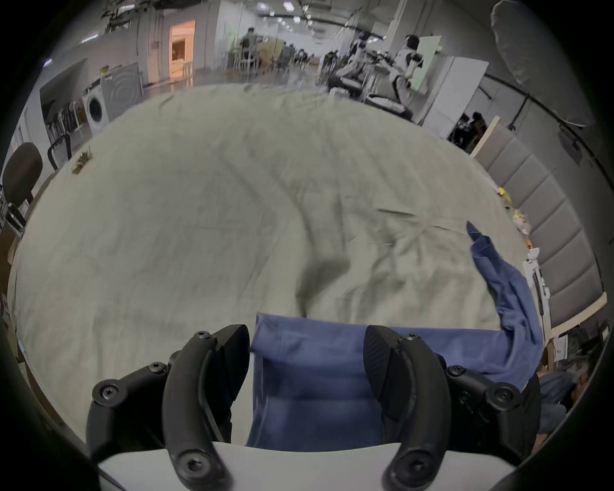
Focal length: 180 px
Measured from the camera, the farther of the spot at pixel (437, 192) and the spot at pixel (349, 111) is the spot at pixel (349, 111).
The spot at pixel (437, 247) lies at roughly 21.2 cm from the camera.
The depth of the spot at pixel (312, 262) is 16.2 cm.
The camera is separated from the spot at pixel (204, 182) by 18.7 cm.
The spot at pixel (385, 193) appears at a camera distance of 24.4 cm.
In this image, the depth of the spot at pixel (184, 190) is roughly 17.6 cm.
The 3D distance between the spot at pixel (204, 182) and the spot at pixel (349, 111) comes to 52.8 cm.
